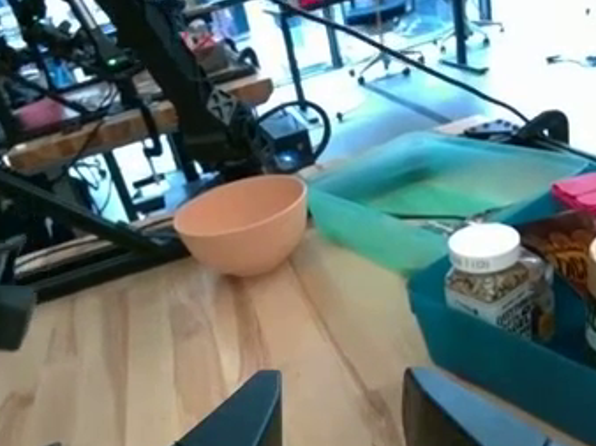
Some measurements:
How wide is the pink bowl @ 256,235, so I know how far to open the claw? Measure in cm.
Roughly 12.8 cm.

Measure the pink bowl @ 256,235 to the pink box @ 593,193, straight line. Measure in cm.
Roughly 30.2 cm.

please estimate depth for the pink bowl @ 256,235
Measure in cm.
Roughly 57.6 cm.

